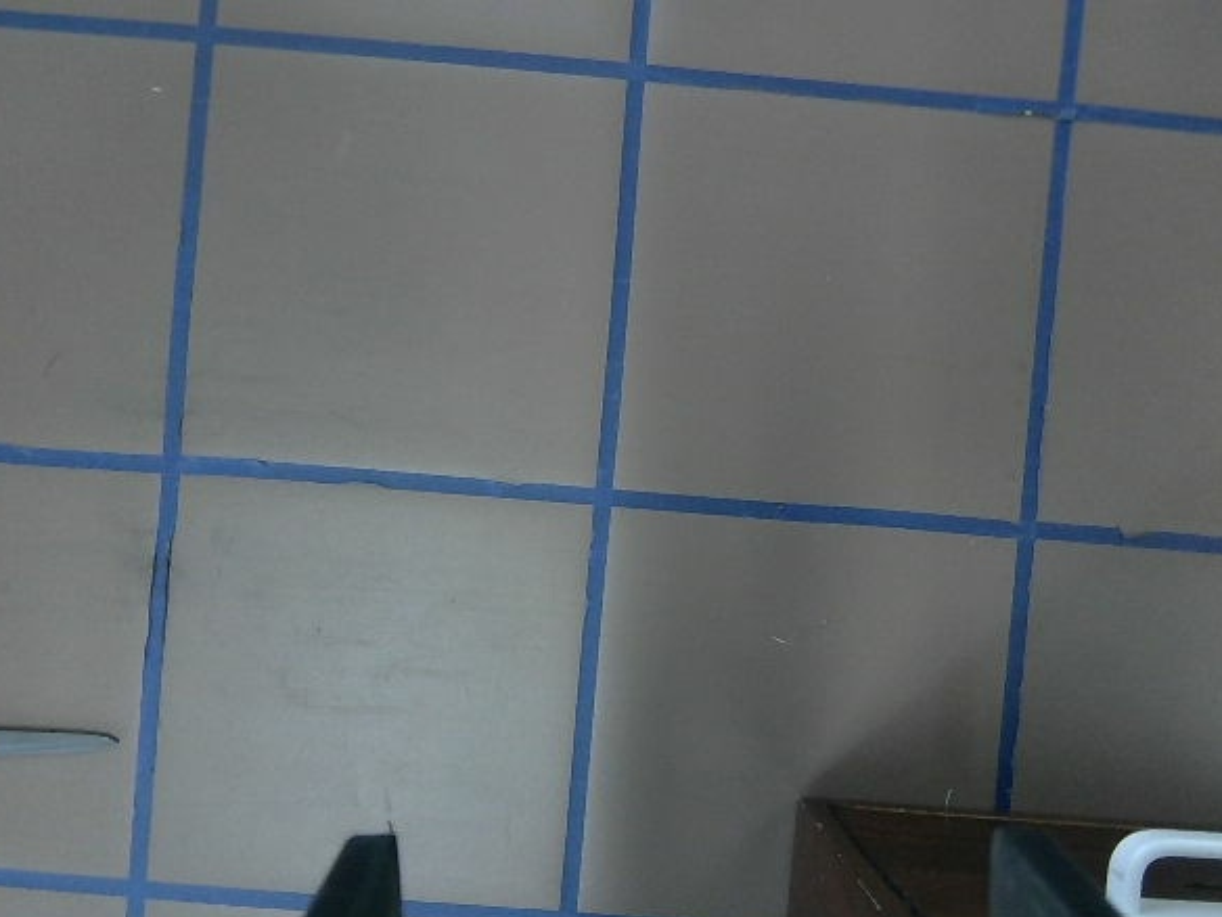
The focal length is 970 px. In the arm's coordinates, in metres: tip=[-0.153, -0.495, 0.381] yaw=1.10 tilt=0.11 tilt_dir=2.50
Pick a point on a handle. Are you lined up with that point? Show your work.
Handle: at (1141, 848)
Spot straight below the gripper: (624, 608)
Offset right in the image ≈ 0.202 m
Offset up in the image ≈ -0.081 m
Image right, in the arm's axes = (cos(yaw), sin(yaw)) = (cos(1.10), sin(1.10)) = (0.454, 0.891)
Image up, in the arm's axes = (-sin(yaw), cos(yaw)) = (-0.891, 0.454)
Move = offset right · image right + offset up · image up = 0.202 · (0.454, 0.891) + (-0.081) · (-0.891, 0.454) = (0.164, 0.143) m
Target = tip + move = (-0.153, -0.495) + (0.164, 0.143) = (0.011, -0.352) m
Length of the move = √(0.164² + 0.143²) = 0.218 m
Lined up (within 0.02 m)? 0.218 ≥ 0.02, so no
